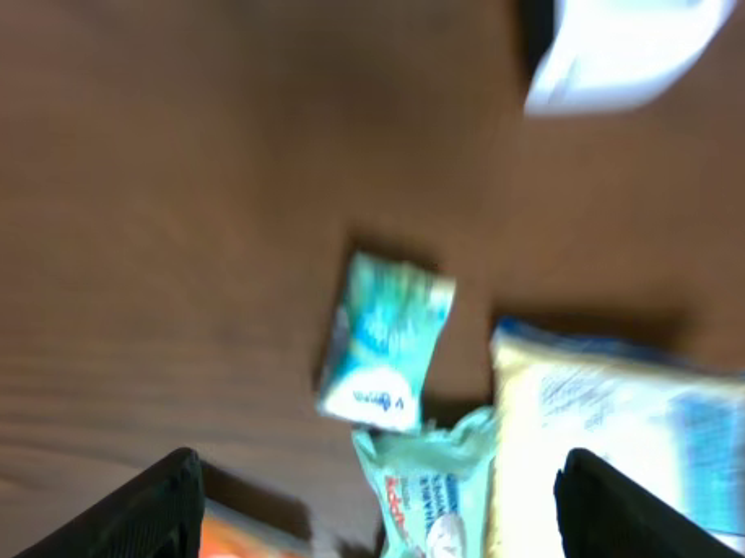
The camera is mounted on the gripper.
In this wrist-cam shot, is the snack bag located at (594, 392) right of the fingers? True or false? true
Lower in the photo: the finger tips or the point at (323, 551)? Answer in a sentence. The point at (323, 551) is lower in the photo.
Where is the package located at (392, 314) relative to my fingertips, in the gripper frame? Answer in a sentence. The gripper should go 0.8 cm right, 4.5 cm down and 14.6 cm forward.
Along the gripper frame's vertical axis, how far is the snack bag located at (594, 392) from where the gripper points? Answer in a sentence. You'd move 8.1 cm down.
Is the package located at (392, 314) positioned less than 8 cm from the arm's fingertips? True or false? false
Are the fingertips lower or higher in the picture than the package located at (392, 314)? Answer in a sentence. In the picture, the fingertips appear lower than the package located at (392, 314).
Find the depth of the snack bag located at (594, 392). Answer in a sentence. Its depth is about 25.2 cm.
